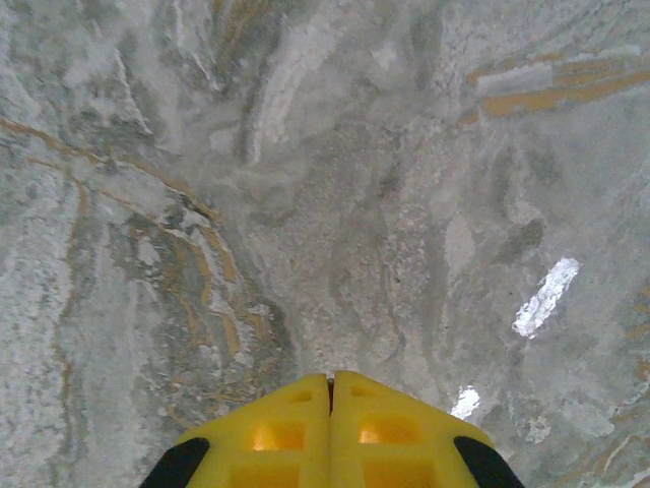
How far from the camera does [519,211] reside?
109 mm

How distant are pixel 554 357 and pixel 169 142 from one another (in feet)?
0.42

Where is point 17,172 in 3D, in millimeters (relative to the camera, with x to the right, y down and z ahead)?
(-92, -21, 117)

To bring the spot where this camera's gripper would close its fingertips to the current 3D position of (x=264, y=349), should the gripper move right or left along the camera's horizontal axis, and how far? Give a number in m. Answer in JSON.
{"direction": "left", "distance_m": 0.020}

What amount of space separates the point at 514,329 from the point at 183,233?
0.333ft

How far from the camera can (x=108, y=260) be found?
120mm

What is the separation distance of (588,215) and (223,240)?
10.3 centimetres

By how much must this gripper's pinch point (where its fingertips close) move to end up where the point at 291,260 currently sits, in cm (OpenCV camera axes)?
(-1.1, -3.1, 2.3)

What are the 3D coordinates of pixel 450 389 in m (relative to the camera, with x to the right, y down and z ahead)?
(0.038, 0.045, 0.121)

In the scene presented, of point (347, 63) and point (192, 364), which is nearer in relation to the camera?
point (347, 63)

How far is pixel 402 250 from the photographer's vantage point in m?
0.11

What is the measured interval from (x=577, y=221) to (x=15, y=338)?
175mm

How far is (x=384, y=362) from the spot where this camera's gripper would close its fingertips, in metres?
0.03

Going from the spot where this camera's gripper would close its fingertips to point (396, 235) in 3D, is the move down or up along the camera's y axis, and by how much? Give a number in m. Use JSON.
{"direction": "up", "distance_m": 0.038}

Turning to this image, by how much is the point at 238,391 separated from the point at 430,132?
97 mm

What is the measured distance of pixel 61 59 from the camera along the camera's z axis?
10.9 centimetres

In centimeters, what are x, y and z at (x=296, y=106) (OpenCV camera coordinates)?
(-0.8, -3.8, 10.8)

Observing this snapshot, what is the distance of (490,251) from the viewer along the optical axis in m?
0.11

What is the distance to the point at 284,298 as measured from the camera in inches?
4.67

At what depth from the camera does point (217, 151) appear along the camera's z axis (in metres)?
0.11

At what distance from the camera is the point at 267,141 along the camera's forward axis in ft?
0.36

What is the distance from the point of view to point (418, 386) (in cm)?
12.1

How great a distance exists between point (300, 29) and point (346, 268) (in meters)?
0.07
